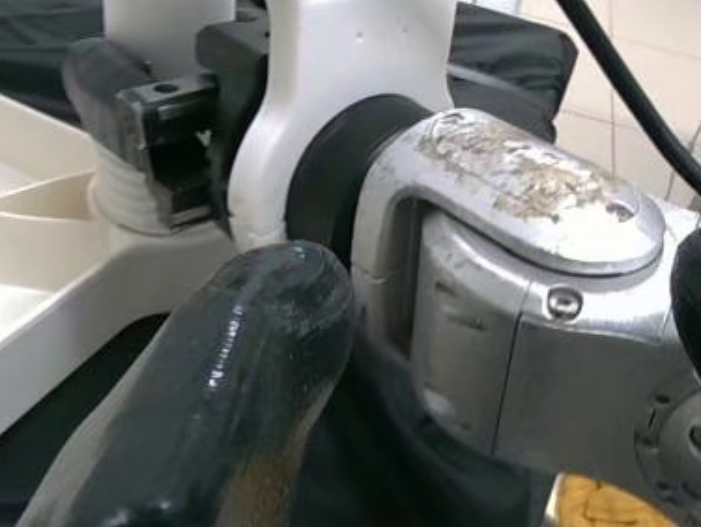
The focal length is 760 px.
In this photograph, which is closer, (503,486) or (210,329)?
(210,329)

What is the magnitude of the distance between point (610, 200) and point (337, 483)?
0.389 ft

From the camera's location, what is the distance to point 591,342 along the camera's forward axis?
0.399 feet

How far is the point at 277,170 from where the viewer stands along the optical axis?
0.532 feet

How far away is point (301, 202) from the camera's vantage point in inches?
6.45

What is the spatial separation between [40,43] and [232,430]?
362 mm

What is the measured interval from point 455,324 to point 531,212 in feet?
0.078

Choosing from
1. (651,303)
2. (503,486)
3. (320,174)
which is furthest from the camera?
(503,486)

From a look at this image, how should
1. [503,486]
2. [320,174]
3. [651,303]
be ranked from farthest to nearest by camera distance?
[503,486], [320,174], [651,303]

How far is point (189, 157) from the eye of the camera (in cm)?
19.3

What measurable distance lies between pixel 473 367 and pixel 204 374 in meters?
0.076

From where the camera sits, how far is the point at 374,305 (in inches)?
6.02

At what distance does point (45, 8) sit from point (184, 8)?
0.235m

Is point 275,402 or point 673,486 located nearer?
point 275,402

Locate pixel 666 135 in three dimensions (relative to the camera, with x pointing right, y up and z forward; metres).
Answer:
(0.071, 0.029, 0.161)

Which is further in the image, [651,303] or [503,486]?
[503,486]

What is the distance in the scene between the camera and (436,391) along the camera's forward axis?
0.144 metres

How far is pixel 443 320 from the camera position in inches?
5.31

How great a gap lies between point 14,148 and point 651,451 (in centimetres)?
26.1

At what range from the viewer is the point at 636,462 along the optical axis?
0.435 feet

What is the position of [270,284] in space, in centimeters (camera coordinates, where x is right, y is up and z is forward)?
(-0.8, -0.2, 8.5)

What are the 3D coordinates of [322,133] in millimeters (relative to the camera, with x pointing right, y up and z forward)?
(-5, 28, 161)

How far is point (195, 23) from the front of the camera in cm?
21.5
